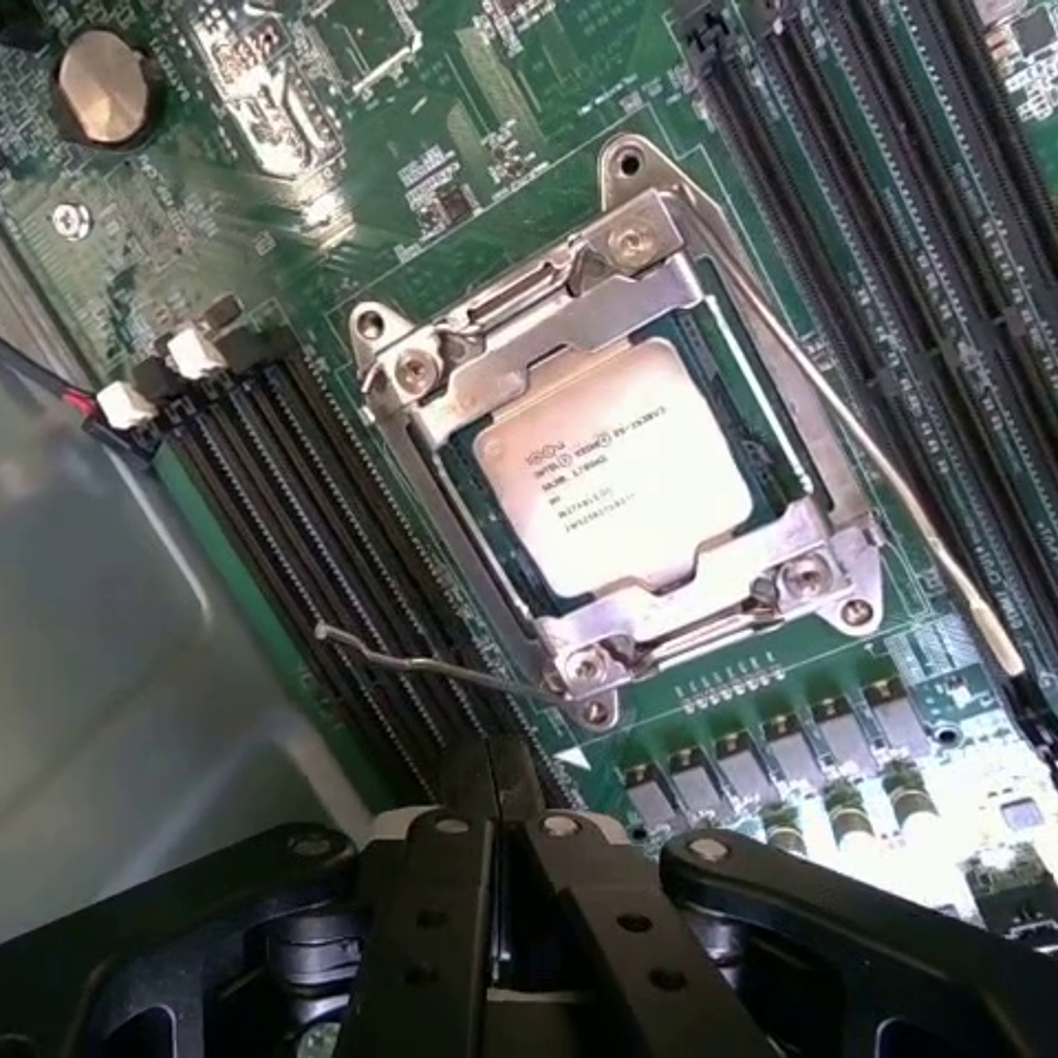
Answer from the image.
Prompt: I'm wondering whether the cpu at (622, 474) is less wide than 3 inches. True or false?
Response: true

